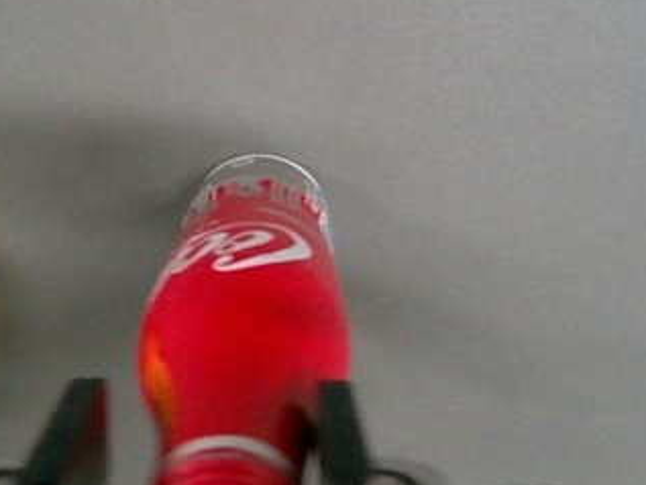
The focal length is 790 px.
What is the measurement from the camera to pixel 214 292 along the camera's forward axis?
16.2 centimetres

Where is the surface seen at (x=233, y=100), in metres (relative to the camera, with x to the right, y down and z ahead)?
(-0.032, -0.050, 0.274)

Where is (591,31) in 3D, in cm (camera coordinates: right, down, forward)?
(9.3, -7.4, 27.6)

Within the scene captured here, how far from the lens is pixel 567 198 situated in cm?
29.6

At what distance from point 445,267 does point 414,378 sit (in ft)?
0.151

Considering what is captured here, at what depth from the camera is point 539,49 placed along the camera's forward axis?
277mm

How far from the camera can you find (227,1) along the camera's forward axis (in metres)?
0.262

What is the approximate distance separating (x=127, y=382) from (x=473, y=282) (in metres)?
0.138

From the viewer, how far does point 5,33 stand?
259 millimetres

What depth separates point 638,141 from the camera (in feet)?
0.954

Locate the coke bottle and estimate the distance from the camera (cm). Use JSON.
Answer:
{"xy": [241, 343], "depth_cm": 15.0}

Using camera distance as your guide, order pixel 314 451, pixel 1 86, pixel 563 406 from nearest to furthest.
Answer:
pixel 314 451, pixel 1 86, pixel 563 406

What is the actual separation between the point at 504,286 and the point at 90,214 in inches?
6.15

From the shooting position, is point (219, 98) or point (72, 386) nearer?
point (72, 386)

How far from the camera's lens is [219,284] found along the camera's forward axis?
165 mm

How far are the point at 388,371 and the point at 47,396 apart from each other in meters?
0.132

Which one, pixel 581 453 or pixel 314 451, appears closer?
pixel 314 451

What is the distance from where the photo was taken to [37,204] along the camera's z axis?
11.03 inches
